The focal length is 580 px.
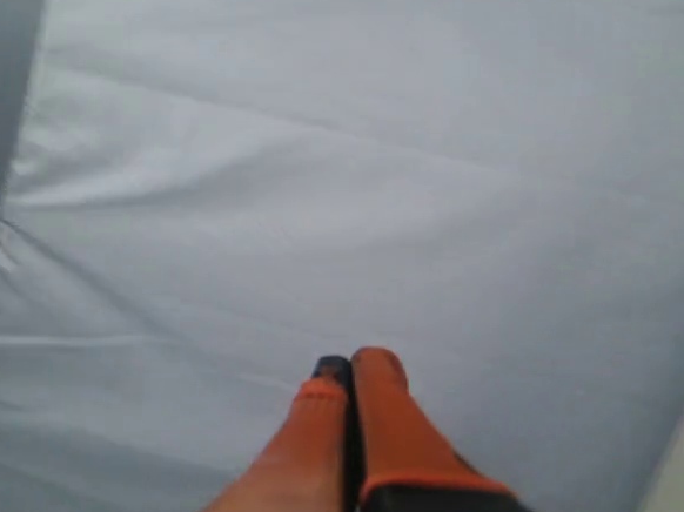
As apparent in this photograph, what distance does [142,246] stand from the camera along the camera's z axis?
22.49 inches

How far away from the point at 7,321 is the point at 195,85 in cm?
31.1

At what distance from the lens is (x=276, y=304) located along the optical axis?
57.0cm

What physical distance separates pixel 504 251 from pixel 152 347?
0.36 meters

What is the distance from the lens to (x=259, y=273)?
0.56 metres

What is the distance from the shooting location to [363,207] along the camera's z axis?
0.55 m

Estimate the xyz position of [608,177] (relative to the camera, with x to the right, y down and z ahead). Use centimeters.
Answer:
(24.3, -7.2, 53.0)

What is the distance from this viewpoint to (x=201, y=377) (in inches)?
23.39

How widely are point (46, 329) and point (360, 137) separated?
14.67 inches

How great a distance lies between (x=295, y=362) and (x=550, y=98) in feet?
1.14

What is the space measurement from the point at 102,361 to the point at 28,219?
159 millimetres

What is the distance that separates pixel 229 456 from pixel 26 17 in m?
0.48

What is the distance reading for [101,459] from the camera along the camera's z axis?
24.28 inches

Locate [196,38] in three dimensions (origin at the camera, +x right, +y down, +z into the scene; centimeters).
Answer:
(-13.5, -20.3, 53.7)

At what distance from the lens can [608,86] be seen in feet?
1.69

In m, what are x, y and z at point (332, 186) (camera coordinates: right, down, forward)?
(-0.009, -0.066, 0.545)

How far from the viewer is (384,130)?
21.06 inches

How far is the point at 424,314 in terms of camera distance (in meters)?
0.56
